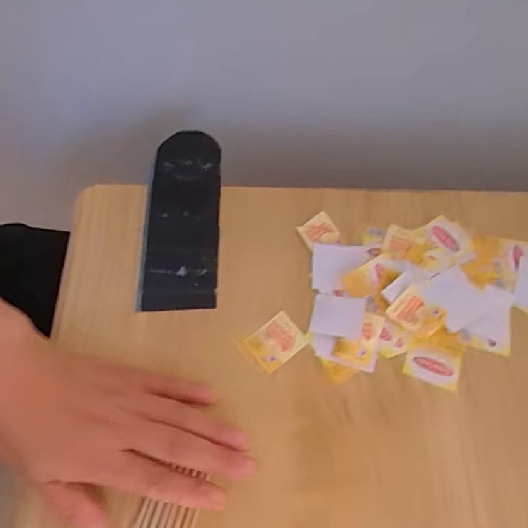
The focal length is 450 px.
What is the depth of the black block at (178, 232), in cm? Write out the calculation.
Opposite edges: (185, 130), (176, 310)
Physical span: about 15.3 cm
Span in pixels = sqrt((185 - 176)^2 + (310 - 130)^2) = 180 px
Depth = focal length * physical span / span in pixels = 450 * 15.3 / 180 = 38.2 cm
